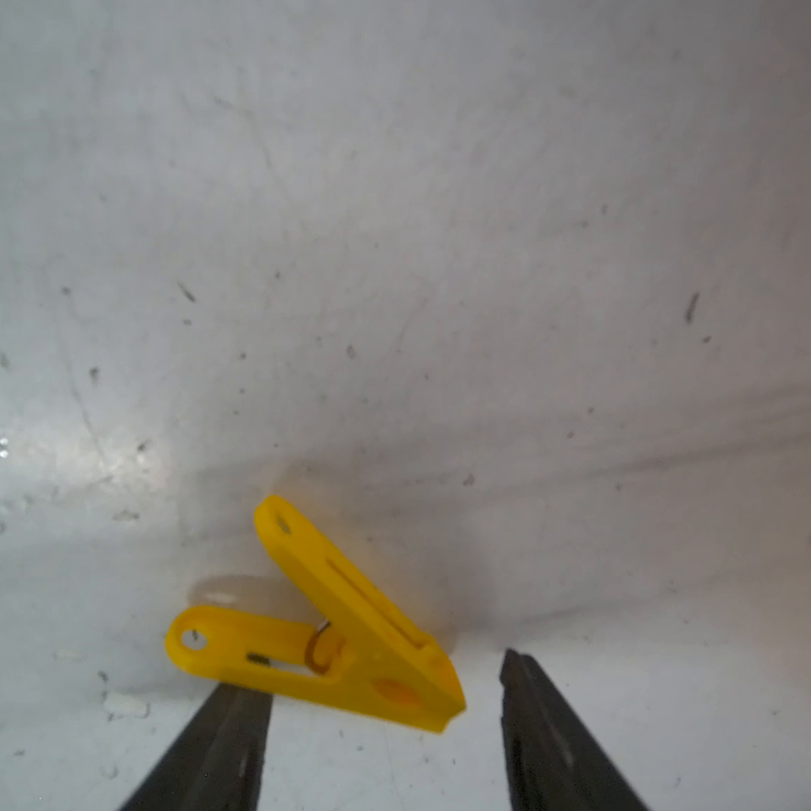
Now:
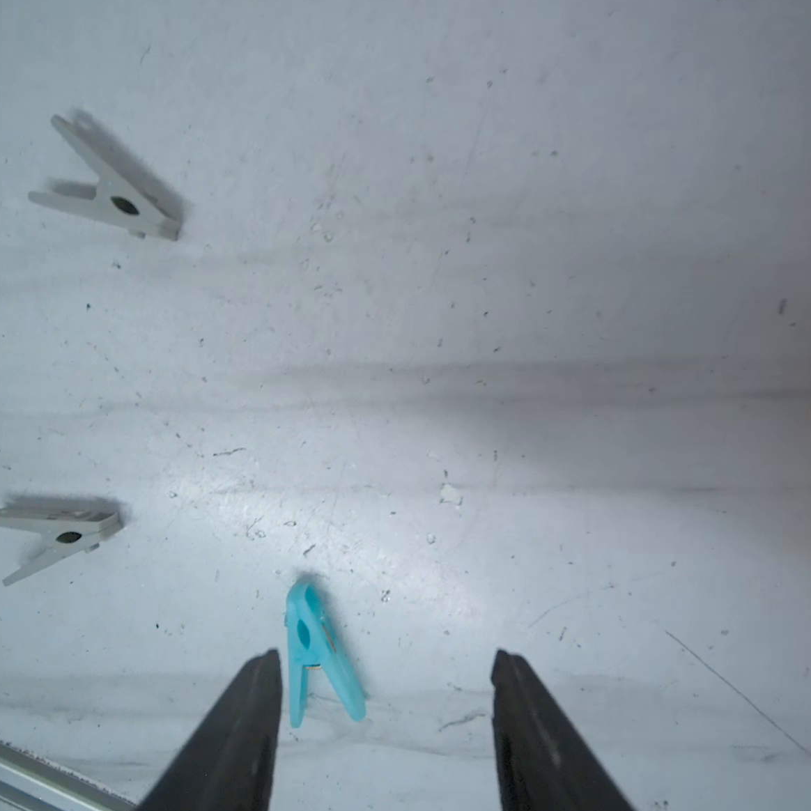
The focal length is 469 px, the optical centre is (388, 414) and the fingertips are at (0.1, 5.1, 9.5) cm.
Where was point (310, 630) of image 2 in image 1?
out of view
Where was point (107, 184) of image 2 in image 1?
out of view
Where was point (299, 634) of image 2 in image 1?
out of view
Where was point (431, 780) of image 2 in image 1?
out of view
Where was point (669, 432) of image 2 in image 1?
[503, 543]
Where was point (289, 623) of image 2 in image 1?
out of view
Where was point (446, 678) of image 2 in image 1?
out of view
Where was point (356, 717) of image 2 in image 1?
out of view
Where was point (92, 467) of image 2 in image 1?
out of view
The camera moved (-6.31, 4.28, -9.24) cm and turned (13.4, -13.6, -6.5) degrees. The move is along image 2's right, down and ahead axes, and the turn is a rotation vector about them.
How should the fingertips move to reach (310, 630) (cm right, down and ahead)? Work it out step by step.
In image 1: out of view, so can't triangulate
Estimated depth ≈ 18.5 cm
Right of the camera ≈ -3.1 cm
Down from the camera ≈ 7.9 cm
From the fingertips = (right, down, depth) - fingertips = (-3.1, 7.9, 18.5) - (0.1, 5.1, 9.5) = (-3.2, 2.8, 9.0) cm
Between the fingers? no
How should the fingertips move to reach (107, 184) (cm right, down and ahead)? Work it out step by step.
In image 1: out of view, so can't triangulate
Estimated depth ≈ 17.0 cm
Right of the camera ≈ -10.2 cm
Down from the camera ≈ -7.8 cm
From the fingertips = (right, down, depth) - fingertips = (-10.2, -7.8, 17.0) - (0.1, 5.1, 9.5) = (-10.3, -12.9, 7.5) cm
Between the fingers? no
